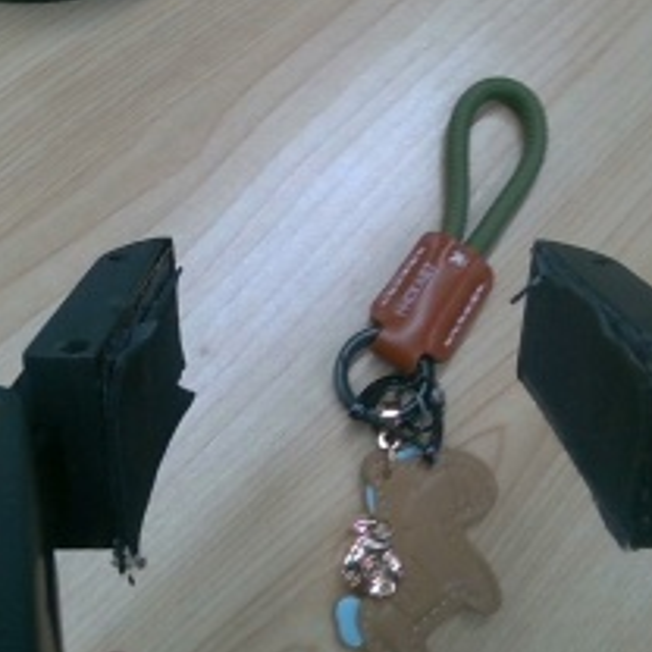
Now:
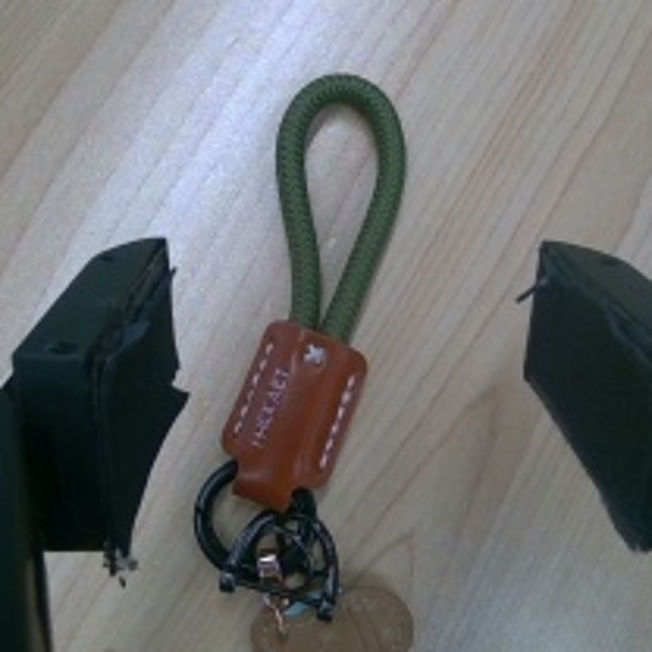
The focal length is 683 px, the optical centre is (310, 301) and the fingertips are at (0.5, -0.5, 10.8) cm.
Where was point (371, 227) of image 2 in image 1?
[510, 191]
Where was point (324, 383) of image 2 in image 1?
[460, 282]
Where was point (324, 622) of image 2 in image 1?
[425, 468]
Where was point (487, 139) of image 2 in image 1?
[609, 152]
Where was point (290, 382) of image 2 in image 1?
[435, 273]
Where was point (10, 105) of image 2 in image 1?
[258, 50]
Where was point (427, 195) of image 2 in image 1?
[556, 180]
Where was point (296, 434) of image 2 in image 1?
[433, 312]
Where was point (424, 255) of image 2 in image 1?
[548, 221]
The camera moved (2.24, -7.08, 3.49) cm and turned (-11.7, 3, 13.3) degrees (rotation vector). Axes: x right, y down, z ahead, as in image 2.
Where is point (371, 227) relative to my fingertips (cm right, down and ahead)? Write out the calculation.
In image 1: (510, 191)
Lens distortion: small
Without the rotation = (510, 191) rotated by (11.7, -3, -13.3) degrees = (434, 2)
Parallax in y = 2 - 227 = -225 px
Pixels from centre = 2 - 301 = -299 px
Depth = (focal length · move down - pixels from centre · move ahead) / parallax = (683 · (-7.08) - (-299) · 3.49) / (-225) = (-4835.64 - (-1043.51)) / (-225) = -3792.13 / (-225) = 16.9 cm
Right of the camera = (x - centre x) · depth / focal length = (371 - 310) · 16.9 / 683 = 1.5 cm
Down from the camera = (y - centre y) · depth / focal length = (227 - 301) · 16.9 / 683 = -1.8 cm
Offset = (right, down, depth) - fingertips = (1.5, -1.8, 16.9) - (0.5, -0.5, 10.8) = (1.0, -1.3, 6.1) cm
If I closed now, would that point be between the fingertips? no
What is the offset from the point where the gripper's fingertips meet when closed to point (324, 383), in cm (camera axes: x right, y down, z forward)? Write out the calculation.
In image 1: (460, 282)
Lens distortion: small
Without the rotation = (460, 282) rotated by (11.7, -3, -13.3) degrees = (402, 111)
Parallax in y = 111 - 383 = -272 px
Pixels from centre = 111 - 301 = -190 px
Depth = (focal length · move down - pixels from centre · move ahead) / parallax = (683 · (-7.08) - (-190) · 3.49) / (-272) = (-4835.64 - (-663.1)) / (-272) = -4172.54 / (-272) = 15.3 cm
Right of the camera = (x - centre x) · depth / focal length = (324 - 310) · 15.3 / 683 = 0.3 cm
Down from the camera = (y - centre y) · depth / focal length = (383 - 301) · 15.3 / 683 = 1.8 cm
Offset = (right, down, depth) - fingertips = (0.3, 1.8, 15.3) - (0.5, -0.5, 10.8) = (-0.2, 2.3, 4.5) cm
If I closed now, would that point be between the fingertips? no
